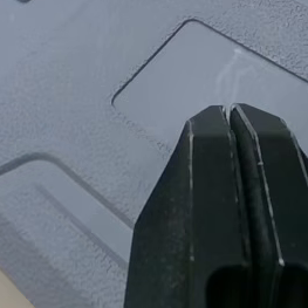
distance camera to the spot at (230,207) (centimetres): 6.2
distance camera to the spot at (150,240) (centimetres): 6.4
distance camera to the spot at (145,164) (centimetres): 10.1
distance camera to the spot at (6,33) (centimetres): 12.3
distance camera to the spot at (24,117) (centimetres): 11.2
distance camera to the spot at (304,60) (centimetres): 10.4
